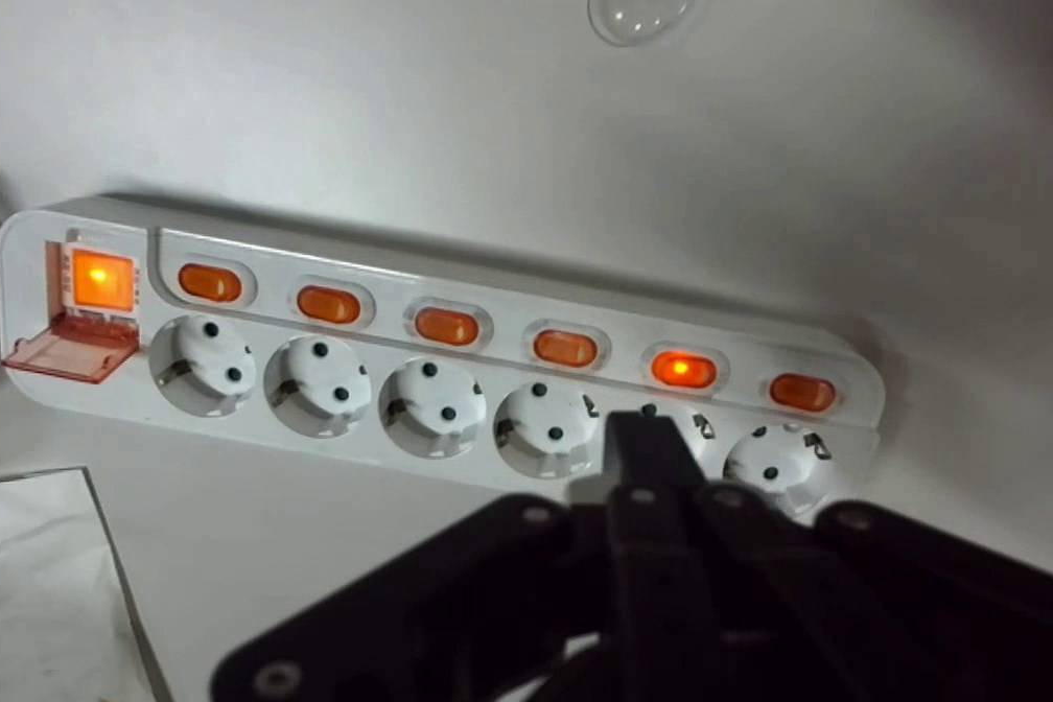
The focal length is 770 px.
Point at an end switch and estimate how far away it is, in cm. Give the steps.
Location: (801, 391)
Endpoints: (770, 386), (835, 399)
Apparent size = √((835 − 770)² + (399 − 386)²) = 66 px
Real size ≈ 2.4 cm
Distance = focal length × real size ÷ apparent size = 770 × 2.4 ÷ 66 = 28.0 cm
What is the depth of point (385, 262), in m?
0.272
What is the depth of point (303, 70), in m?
0.275
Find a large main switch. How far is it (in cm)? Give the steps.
Location: (102, 279)
Endpoints: (71, 278), (134, 285)
Apparent size = √((134 − 71)² + (285 − 278)²) = 63 px
Real size ≈ 2.3 cm
Distance = focal length × real size ÷ apparent size = 770 × 2.3 ÷ 63 = 28.1 cm
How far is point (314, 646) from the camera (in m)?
0.091
